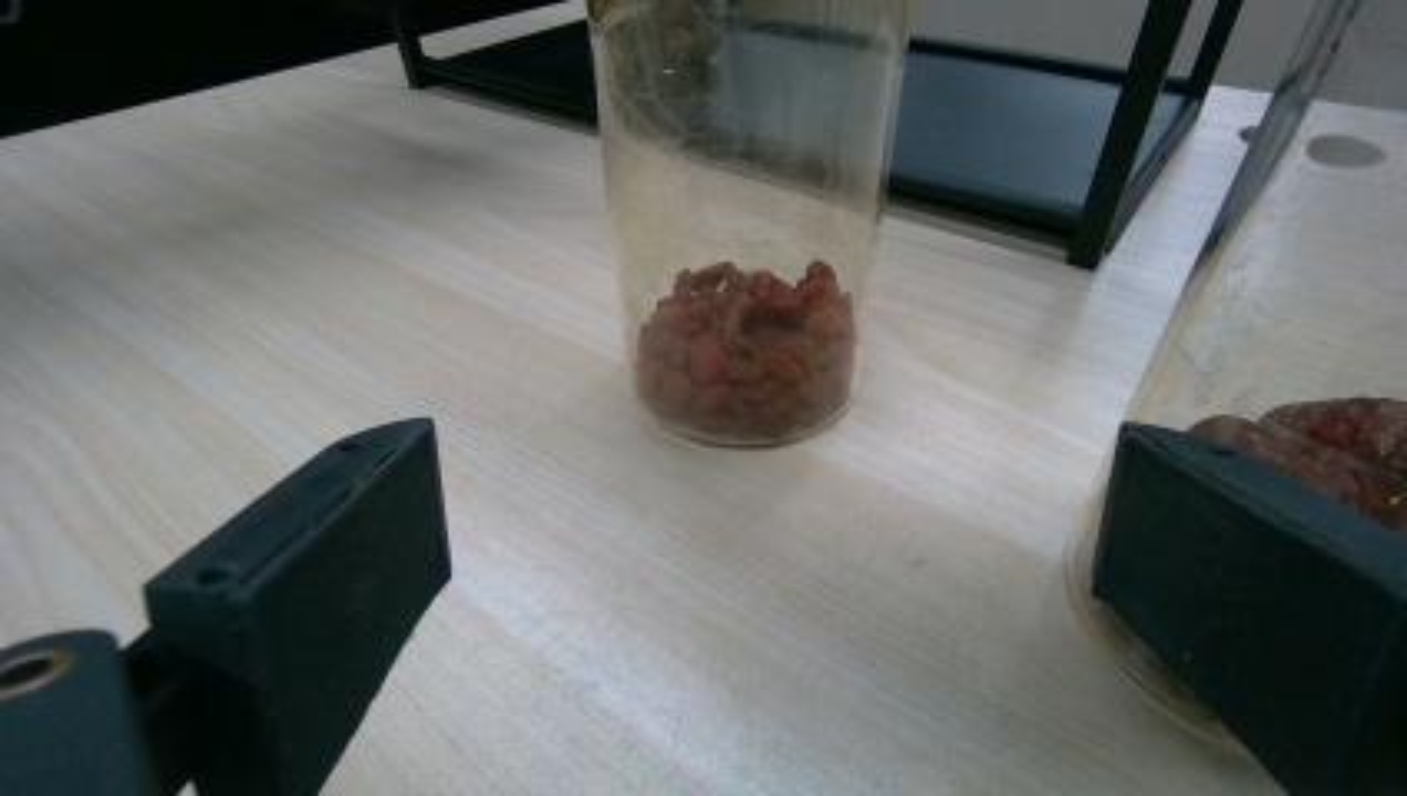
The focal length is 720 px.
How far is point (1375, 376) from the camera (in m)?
0.087
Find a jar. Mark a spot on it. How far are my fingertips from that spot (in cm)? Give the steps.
Where the fingertips would meet: at (759, 440), depth ≈ 11.2 cm
Jar: at (744, 87), depth ≈ 13.4 cm
Ahead = object depth − fingertip depth = 13.4 − 11.2 = 2.2 cm
Right of the fingertips ≈ -0.1 cm
Down from the fingertips ≈ -6.4 cm
Total distance = √(ahead² + right² + down²) = √(2.2² + (-0.1)² + (-6.4)²) = 6.8 cm
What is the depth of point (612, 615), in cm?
14.8
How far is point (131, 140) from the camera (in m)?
0.373
